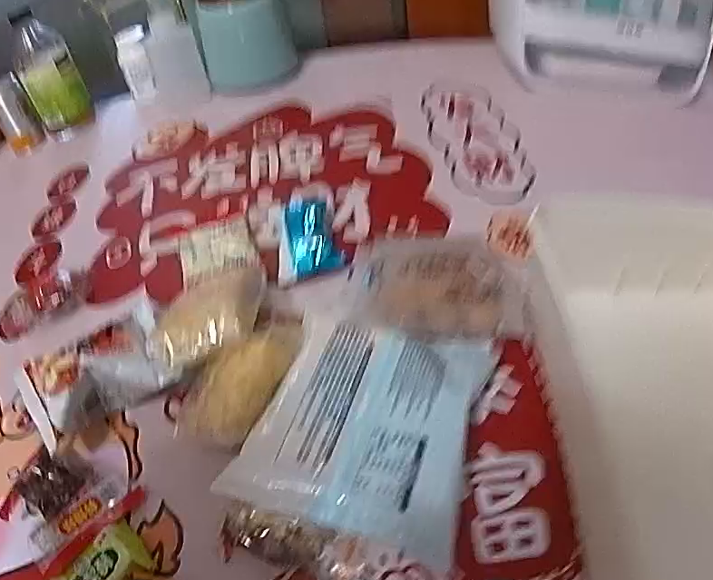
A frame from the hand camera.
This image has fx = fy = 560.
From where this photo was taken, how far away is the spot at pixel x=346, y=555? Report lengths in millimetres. 280mm.
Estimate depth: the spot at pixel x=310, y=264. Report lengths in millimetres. 423mm.
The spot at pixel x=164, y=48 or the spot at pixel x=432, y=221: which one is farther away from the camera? The spot at pixel x=164, y=48.
